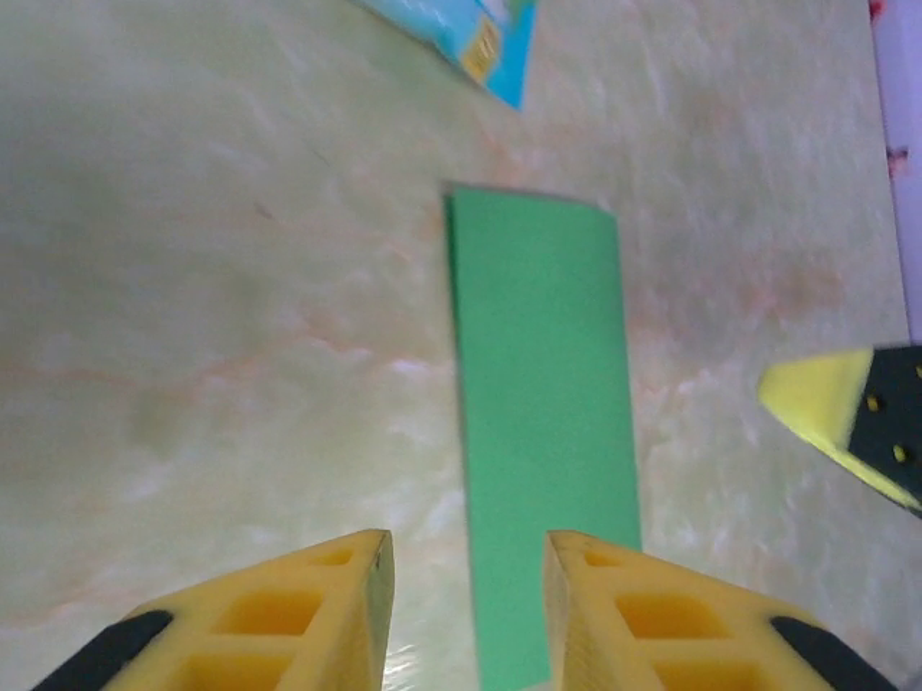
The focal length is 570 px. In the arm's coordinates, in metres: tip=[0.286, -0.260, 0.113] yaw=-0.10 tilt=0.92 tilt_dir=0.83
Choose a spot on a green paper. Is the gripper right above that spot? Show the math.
Green paper: pixel (536, 269)
Where the gripper would land: (267, 486)
Offset right in the picture ≈ 0.112 m
Offset up in the picture ≈ 0.092 m
Picture right, in the arm's axes = (cos(yaw), sin(yaw)) = (cos(-0.10), sin(-0.10)) = (0.995, -0.100)
Picture up, in the arm's axes = (-sin(yaw), cos(yaw)) = (0.100, 0.995)
Move = offset right × picture right + offset up × picture up = 0.112 × (0.995, -0.100) + 0.092 × (0.100, 0.995) = (0.121, 0.080) m
Target = tip + move = (0.286, -0.260) + (0.121, 0.080) = (0.407, -0.180) m
Distance to move = √(0.121² + 0.080²) = 0.145 m
Lined up (within 0.02 m)? 0.145 ≥ 0.02, so no
